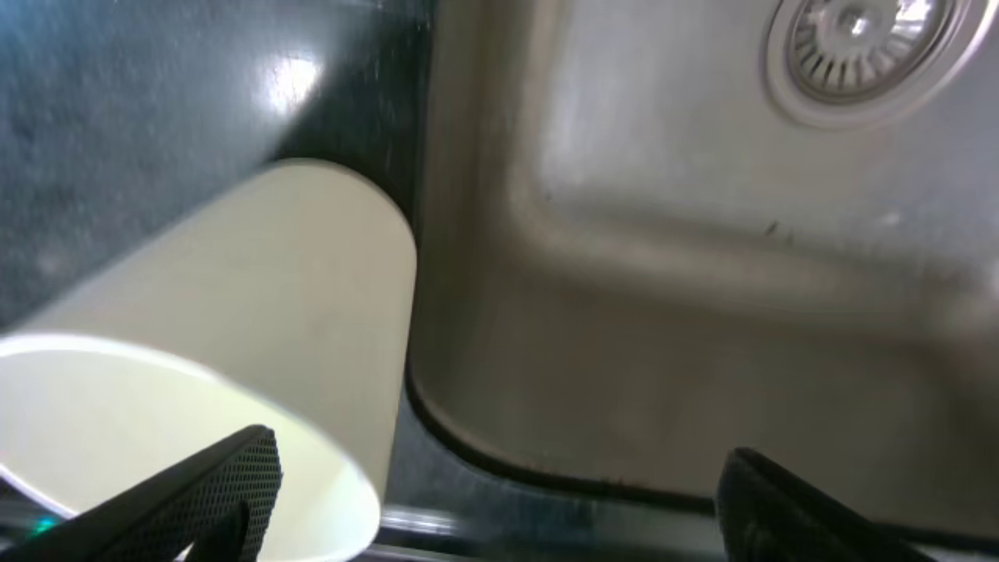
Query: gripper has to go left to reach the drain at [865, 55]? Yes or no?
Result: no
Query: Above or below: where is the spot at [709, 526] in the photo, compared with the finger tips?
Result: below
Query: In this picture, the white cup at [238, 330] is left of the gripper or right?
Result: left
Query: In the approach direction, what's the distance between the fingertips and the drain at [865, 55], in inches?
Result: 10.0
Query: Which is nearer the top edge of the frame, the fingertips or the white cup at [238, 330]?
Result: the white cup at [238, 330]
